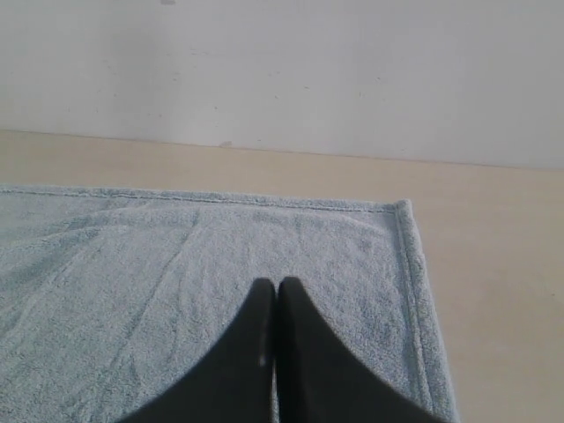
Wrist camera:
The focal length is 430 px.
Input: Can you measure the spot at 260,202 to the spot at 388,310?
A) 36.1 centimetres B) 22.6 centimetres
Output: B
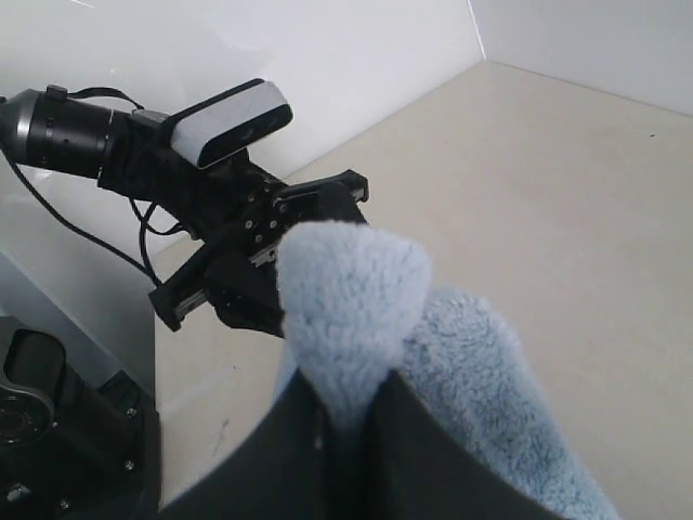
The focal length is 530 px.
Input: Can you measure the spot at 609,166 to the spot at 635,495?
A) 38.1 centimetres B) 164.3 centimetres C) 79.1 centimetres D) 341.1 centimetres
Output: A
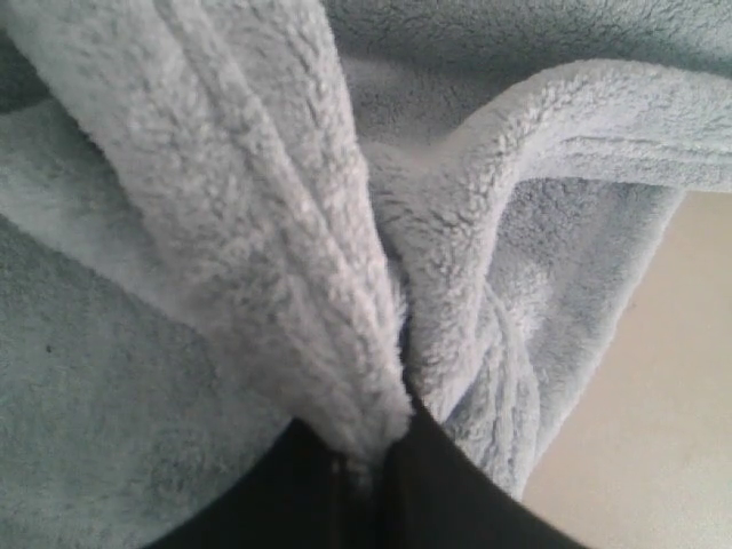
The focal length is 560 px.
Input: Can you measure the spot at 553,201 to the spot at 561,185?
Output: 0.6 centimetres
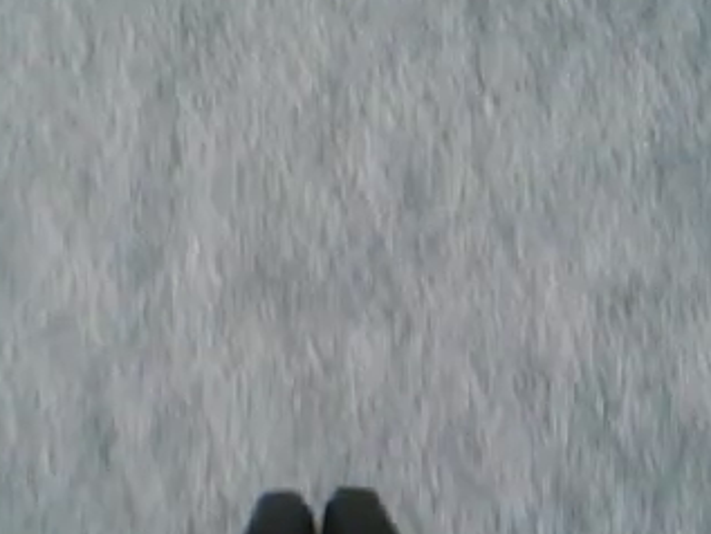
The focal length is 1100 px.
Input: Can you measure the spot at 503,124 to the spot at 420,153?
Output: 1.7 centimetres
